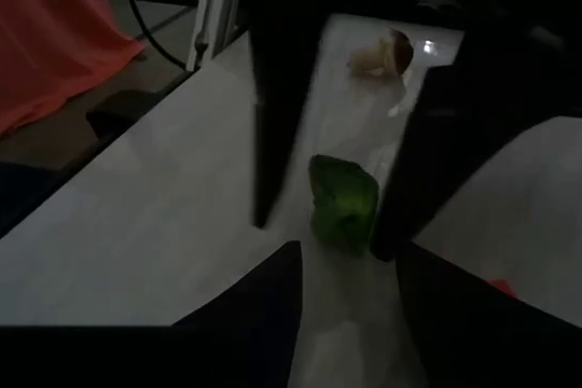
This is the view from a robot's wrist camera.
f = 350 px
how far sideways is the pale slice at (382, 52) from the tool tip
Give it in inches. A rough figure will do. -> Best guess: 1 inch right.
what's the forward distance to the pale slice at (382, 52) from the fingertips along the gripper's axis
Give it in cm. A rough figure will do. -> Roughly 13 centimetres.
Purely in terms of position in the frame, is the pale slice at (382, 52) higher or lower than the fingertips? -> In the frame, the pale slice at (382, 52) appears higher than the fingertips.
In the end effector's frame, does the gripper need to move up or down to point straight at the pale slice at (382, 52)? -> It's up.
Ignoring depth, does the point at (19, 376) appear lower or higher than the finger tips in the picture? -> In the picture, the point at (19, 376) appears lower than the finger tips.
